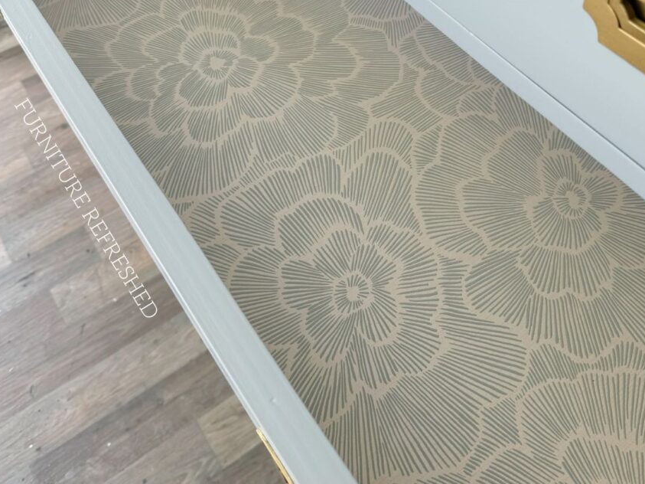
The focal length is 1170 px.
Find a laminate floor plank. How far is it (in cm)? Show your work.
Pixel: (228, 431)
Endpoints: (220, 403), (236, 459)
Size in pixels = sqrt((236 - 220)^2 + (459 - 403)^2) = 58 px
Actual size ≈ 7.0 cm
Depth = focal length * actual size / size in pixels = 1170 * 7.0 / 58 = 141.2 cm
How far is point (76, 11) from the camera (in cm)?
144.0
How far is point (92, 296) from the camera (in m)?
1.505
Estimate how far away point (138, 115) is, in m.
1.310
